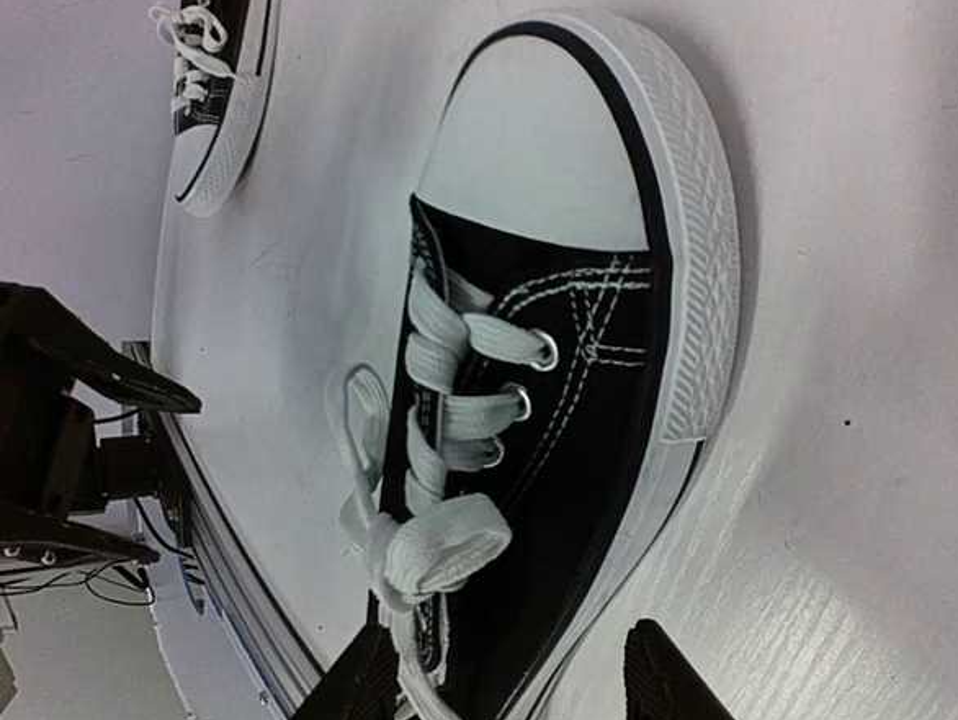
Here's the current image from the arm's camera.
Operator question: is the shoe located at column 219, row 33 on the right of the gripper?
no
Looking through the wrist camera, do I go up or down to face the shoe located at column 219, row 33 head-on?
up
